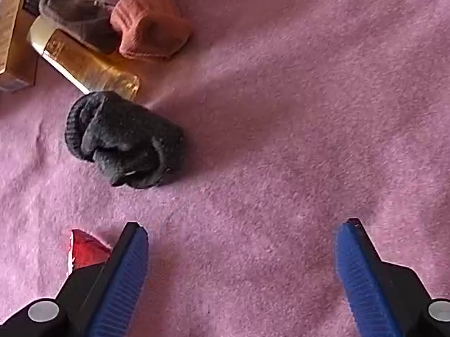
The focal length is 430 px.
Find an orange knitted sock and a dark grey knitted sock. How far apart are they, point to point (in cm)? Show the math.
Orange knitted sock: at (148, 21), depth: about 25.0 cm
Dark grey knitted sock: at (133, 146), depth: about 24.1 cm
Difference across the image: about 7.6 cm
Depth difference = 25.0 - 24.1 = 0.9 cm
Total distance = sqrt(difference across the image^2 + depth difference^2) = sqrt(7.6^2 + 0.9^2) = 7.7 cm
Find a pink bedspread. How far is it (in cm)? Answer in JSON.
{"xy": [379, 62], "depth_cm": 23.6}
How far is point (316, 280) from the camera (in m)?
0.21
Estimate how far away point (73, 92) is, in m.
0.32
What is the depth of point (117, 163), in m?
0.24
